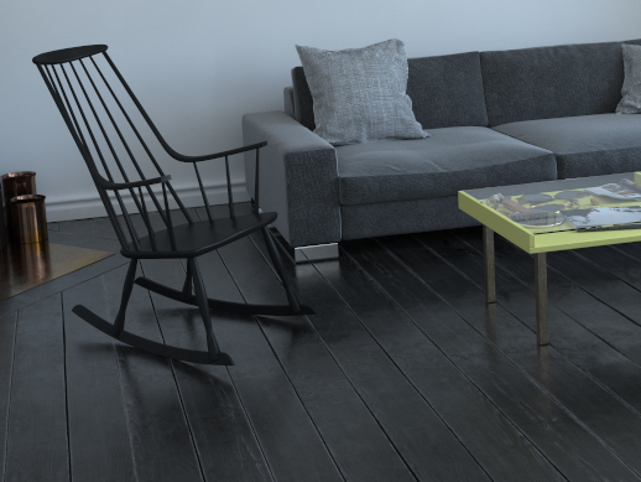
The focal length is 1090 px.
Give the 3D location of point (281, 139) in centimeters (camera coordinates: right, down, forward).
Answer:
(-17, -44, 471)

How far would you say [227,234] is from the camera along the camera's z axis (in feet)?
12.0

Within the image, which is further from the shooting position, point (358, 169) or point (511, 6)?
point (511, 6)

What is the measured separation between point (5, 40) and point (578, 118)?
2827 millimetres

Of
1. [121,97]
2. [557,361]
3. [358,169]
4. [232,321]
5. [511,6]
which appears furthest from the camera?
[511,6]

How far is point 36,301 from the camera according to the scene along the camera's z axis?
169 inches

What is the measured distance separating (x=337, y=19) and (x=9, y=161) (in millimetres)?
1820

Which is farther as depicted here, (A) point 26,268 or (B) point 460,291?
(A) point 26,268

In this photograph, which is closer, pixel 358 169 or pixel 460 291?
pixel 460 291

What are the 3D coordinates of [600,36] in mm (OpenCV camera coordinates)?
(1505, -1101, 5933)

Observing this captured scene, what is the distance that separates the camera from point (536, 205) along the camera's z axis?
12047 millimetres

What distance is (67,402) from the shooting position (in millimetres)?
3439

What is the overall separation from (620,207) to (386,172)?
7.55 metres

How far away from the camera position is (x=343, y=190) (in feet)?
14.9

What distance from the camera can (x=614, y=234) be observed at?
360cm

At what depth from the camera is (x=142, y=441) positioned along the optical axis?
3124 millimetres

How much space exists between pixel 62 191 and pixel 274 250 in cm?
193

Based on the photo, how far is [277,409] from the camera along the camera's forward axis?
3294 mm

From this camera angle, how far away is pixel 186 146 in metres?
5.54

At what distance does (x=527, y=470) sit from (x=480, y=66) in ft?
9.56

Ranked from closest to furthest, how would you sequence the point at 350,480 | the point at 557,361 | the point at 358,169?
the point at 350,480 < the point at 557,361 < the point at 358,169

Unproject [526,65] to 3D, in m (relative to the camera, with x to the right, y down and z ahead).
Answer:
(1.02, -0.87, 5.45)

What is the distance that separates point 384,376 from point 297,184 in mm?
1243
